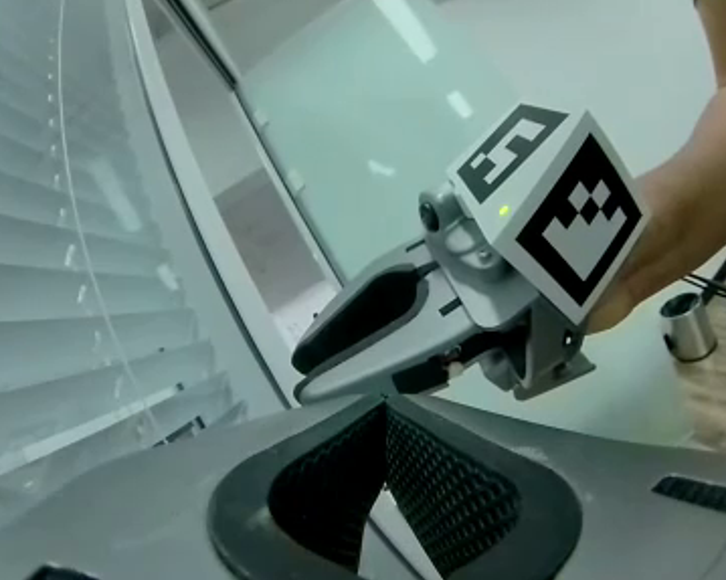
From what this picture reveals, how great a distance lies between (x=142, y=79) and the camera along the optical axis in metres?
0.221

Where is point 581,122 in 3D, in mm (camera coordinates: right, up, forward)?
(78, 58, 83)

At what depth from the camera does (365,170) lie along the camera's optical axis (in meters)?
0.849

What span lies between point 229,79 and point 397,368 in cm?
111.4

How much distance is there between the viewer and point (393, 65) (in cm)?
79.3

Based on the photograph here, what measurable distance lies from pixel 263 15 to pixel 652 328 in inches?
100.24

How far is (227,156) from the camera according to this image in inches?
54.49

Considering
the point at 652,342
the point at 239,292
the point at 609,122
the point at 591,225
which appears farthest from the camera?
the point at 609,122

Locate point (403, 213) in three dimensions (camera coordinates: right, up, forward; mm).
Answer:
(116, 219, 846)

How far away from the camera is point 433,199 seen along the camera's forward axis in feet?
0.490

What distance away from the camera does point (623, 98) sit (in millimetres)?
1240

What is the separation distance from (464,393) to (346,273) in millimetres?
485

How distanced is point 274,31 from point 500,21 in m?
1.441

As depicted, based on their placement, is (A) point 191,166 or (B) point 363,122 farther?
(B) point 363,122

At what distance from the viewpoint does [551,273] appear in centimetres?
10.4

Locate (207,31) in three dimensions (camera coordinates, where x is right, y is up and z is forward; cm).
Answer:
(-47.9, 75.4, 66.2)

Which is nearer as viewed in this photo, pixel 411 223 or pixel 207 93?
pixel 411 223

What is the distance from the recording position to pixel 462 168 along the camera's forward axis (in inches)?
5.74

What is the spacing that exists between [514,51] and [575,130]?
6.522ft

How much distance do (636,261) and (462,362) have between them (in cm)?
11.3

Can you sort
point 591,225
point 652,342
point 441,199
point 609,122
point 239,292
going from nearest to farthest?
point 591,225 < point 441,199 < point 239,292 < point 652,342 < point 609,122

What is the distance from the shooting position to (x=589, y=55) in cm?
126.6
